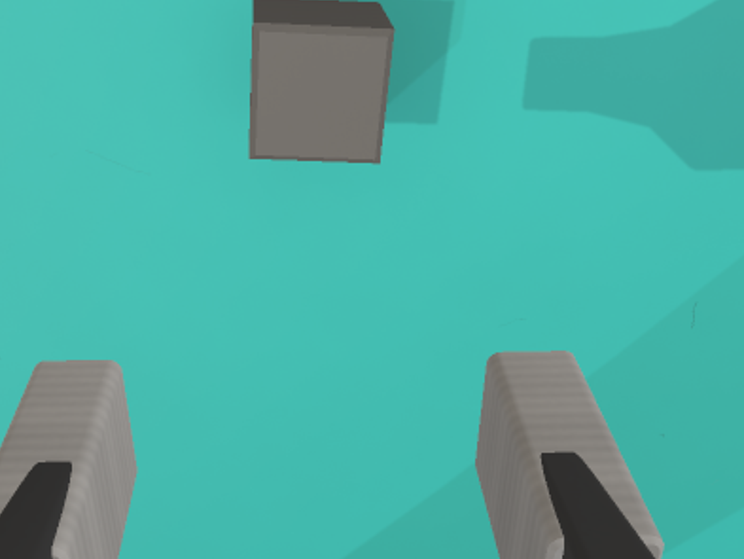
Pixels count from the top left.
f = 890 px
Only counting the approach direction, the cube at pixel <318, 80> is forward of the fingertip plane by 11.4 cm.
Measured along the approach axis, the fingertips are short of pixel <525, 268> by 14.5 cm.
